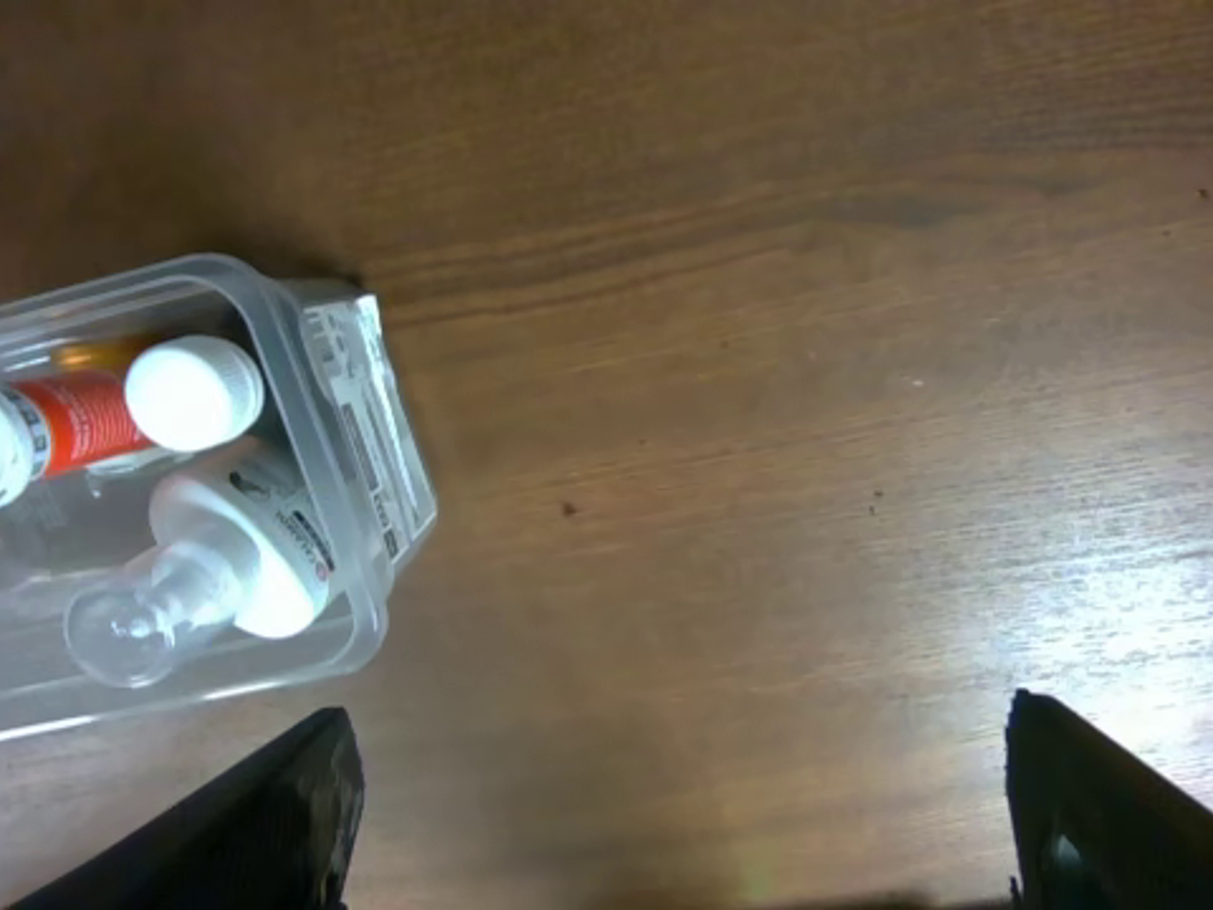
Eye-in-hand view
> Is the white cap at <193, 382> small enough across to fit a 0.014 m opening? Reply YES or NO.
NO
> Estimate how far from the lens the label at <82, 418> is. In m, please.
about 0.22 m
